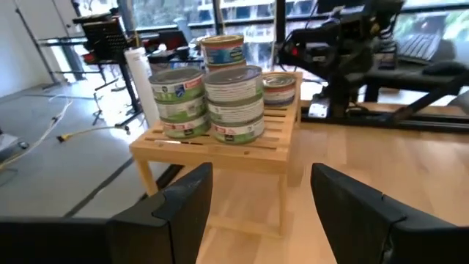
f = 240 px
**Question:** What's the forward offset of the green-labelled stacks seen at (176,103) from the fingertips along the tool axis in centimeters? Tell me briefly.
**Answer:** Roughly 25.2 cm ahead of the tips.

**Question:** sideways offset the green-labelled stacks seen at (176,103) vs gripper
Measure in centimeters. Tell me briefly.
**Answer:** Around 10.1 cm left.

